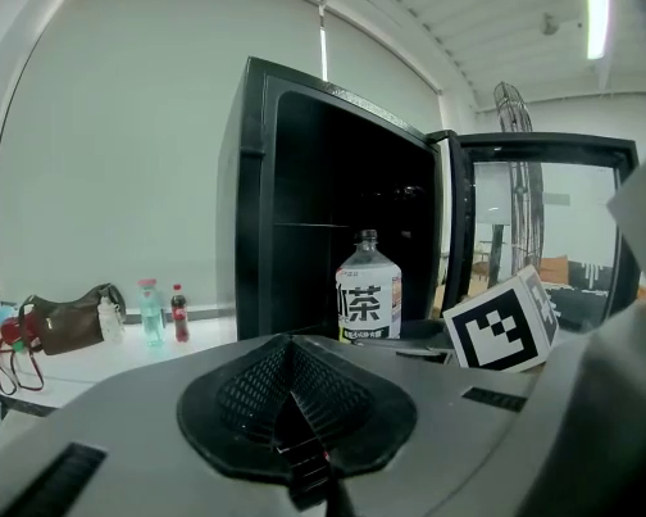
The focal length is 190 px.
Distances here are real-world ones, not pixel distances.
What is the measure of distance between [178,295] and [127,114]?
83.2 cm

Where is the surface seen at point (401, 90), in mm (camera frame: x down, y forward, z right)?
(-1479, 1358, 778)

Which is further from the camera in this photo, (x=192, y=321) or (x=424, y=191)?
(x=192, y=321)

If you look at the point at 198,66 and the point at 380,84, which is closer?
the point at 198,66

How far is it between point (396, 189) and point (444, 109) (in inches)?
99.51

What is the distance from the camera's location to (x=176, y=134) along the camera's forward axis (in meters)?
0.583

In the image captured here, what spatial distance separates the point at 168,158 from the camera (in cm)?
59.2

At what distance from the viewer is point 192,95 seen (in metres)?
0.572

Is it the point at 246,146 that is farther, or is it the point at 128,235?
the point at 128,235

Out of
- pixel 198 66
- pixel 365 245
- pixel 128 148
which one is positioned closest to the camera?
pixel 365 245

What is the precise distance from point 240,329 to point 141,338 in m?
0.874

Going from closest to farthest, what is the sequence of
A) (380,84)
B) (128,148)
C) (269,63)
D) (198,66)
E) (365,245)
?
(269,63)
(365,245)
(128,148)
(198,66)
(380,84)

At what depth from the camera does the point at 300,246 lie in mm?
491

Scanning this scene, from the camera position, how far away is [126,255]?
0.571 metres

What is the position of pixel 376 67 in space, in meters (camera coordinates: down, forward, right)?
(-1.529, 1.153, 0.505)

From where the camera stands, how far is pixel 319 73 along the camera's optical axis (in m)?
0.899

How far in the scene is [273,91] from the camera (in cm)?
14.9

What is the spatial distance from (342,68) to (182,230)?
144.6 cm

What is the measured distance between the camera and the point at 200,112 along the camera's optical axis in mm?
614

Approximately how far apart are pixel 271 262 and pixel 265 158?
0.323 ft

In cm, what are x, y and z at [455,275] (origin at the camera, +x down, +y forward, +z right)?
(3.5, 33.6, 24.7)

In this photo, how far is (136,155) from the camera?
509mm

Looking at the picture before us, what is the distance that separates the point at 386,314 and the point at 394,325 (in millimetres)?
20
